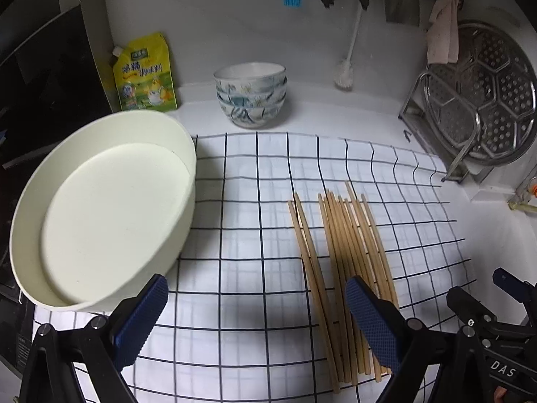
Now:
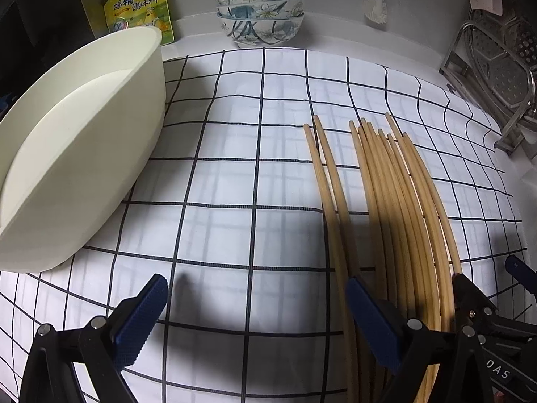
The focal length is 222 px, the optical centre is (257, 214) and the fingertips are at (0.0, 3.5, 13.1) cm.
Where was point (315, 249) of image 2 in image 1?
[298, 280]
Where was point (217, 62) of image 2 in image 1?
[222, 145]
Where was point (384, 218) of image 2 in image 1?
[339, 258]
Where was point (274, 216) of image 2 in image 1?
[274, 263]
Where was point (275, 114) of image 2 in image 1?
[268, 192]
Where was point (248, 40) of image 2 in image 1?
[243, 121]
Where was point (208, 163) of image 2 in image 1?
[230, 232]
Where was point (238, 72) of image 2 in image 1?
[239, 155]
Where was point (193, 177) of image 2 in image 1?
[222, 241]
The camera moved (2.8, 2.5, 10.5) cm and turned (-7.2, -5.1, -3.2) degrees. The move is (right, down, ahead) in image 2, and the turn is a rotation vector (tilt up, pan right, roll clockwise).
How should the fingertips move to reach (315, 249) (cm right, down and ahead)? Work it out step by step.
Match in image 1: (298, 280)
Lens distortion: small
With the camera's turn undone = (298, 280) rotated by (7.2, 5.1, 3.2) degrees = (314, 254)
Shift in y = 254 - 249 = 5 px, too small to triangulate
Depth by eye ~ 13.3 cm
Right of the camera = (x - centre x) * depth / focal length = (315 - 257) * 13.3 / 222 = 3.5 cm
Down from the camera = (y - centre y) * depth / focal length = (249 - 214) * 13.3 / 222 = 2.1 cm
Offset = (right, down, depth) - fingertips = (3.5, 2.1, 13.3) - (0.0, 3.5, 13.1) = (3.5, -1.4, 0.2) cm
Is that point where the fingertips would close? maybe
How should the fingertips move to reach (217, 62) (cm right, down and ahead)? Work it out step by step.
Match in image 1: (222, 145)
Lens distortion: too large to triangulate
Depth by eye ~ 20.6 cm
Right of the camera ~ -4.6 cm
Down from the camera ~ -17.2 cm
Offset = (right, down, depth) - fingertips = (-4.6, -17.2, 20.6) - (0.0, 3.5, 13.1) = (-4.6, -20.7, 7.5) cm
Is that point where the fingertips would close? no
